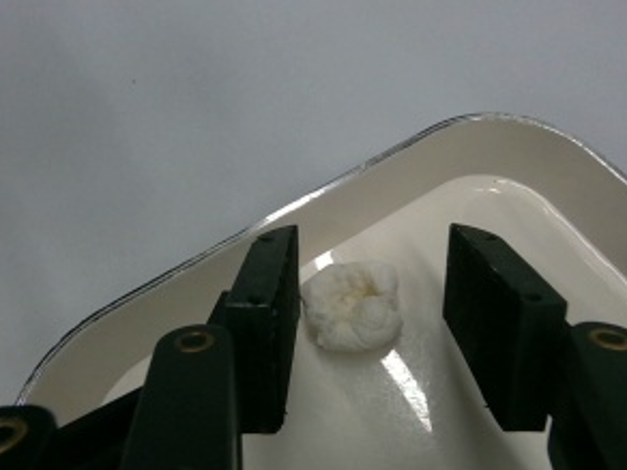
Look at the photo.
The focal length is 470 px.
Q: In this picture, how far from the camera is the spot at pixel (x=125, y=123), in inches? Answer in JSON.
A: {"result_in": 6.1}
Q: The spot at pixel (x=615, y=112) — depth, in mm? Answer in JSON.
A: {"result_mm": 142}
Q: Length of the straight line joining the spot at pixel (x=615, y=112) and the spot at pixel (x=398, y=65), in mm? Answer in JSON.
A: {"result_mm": 71}
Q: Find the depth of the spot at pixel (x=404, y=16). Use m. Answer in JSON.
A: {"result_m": 0.171}
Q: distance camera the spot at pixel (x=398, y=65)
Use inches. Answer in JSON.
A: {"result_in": 6.2}
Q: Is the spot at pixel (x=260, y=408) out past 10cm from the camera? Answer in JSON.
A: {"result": false}
